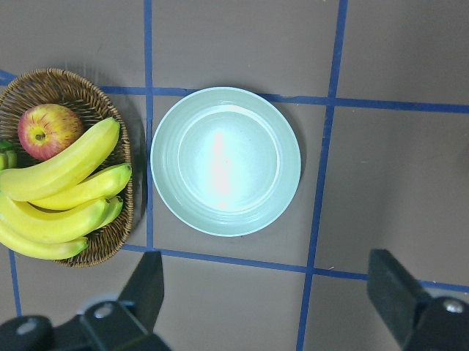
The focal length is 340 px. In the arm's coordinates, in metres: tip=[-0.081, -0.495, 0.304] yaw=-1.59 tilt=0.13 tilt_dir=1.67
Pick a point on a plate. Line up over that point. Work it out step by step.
Plate: at (225, 160)
Where the gripper would land: (283, 155)
Error right in the picture ≈ -0.078 m
Error up in the picture ≈ -0.008 m
Picture right, in the arm's axes = (cos(yaw), sin(yaw)) = (cos(-1.59), sin(-1.59)) = (-0.019, -1.000)
Picture up, in the arm's axes = (-sin(yaw), cos(yaw)) = (1.000, -0.019)
Move = error right * picture right + error up * picture up = -0.078 * (-0.019, -1.000) + (-0.008) * (1.000, -0.019) = (-0.007, 0.078) m
New position = tip + move = (-0.081, -0.495) + (-0.007, 0.078) = (-0.088, -0.417) m
Distance to move = sqrt((-0.007)^2 + 0.078^2) = 0.078 m
Lined up already (within 0.02 m)? 0.078 >= 0.02, so no
